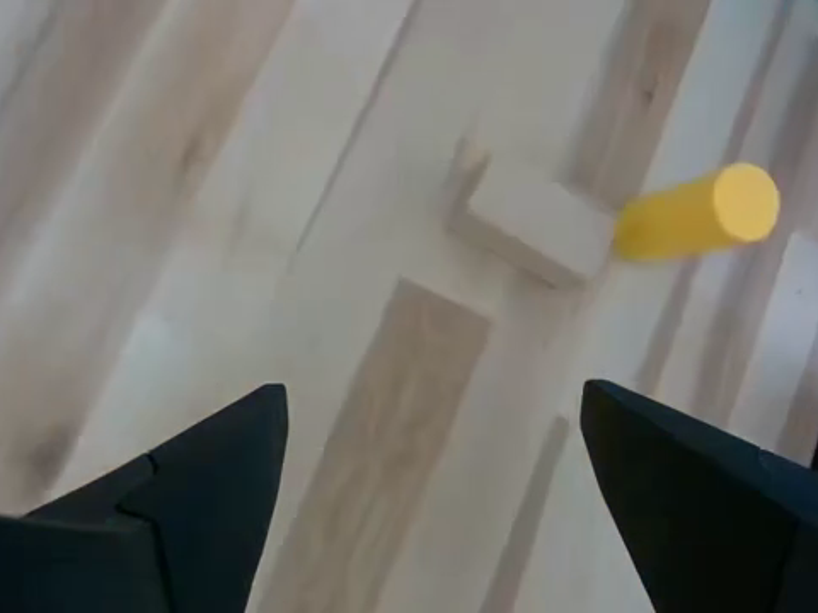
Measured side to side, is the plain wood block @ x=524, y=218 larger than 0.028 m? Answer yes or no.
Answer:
yes
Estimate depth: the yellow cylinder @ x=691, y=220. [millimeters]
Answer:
212 mm
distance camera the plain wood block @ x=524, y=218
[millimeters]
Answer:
217 mm
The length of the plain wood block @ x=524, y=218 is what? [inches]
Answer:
2.4 in
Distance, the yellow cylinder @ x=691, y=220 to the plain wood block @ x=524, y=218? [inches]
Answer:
2.5 in
